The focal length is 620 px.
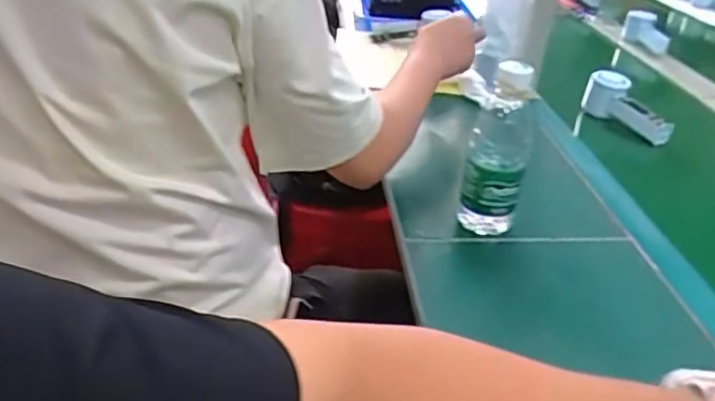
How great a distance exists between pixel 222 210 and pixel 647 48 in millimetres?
1206

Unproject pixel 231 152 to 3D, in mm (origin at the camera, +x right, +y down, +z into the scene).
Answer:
(-117, -45, 579)

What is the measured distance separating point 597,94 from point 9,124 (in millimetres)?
858

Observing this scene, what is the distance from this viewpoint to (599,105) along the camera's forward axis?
1020 mm

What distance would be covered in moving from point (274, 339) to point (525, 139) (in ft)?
1.36

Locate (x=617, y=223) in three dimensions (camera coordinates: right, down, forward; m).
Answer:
(0.283, 0.025, 0.676)

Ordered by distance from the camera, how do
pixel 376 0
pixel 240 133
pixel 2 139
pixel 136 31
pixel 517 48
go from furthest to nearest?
pixel 376 0 > pixel 517 48 > pixel 240 133 > pixel 2 139 > pixel 136 31

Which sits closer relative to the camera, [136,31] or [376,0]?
[136,31]

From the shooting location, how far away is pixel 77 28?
0.46 metres

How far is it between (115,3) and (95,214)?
0.599ft

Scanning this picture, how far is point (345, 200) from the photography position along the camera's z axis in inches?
46.75

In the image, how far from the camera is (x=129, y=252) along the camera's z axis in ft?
1.79

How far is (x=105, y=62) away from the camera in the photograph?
18.76 inches

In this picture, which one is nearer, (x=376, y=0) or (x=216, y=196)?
(x=216, y=196)

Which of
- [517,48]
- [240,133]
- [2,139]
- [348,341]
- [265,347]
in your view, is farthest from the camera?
[517,48]

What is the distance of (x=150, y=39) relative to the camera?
18.13 inches

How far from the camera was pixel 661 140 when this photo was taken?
3.105 ft

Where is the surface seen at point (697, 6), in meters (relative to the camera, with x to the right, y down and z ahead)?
(1.138, -0.651, 2.075)

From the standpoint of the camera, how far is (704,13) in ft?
6.86

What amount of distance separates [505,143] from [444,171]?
0.502ft

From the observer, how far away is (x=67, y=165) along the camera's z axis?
509mm

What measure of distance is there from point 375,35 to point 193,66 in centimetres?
86.2

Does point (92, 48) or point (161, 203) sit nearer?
point (92, 48)
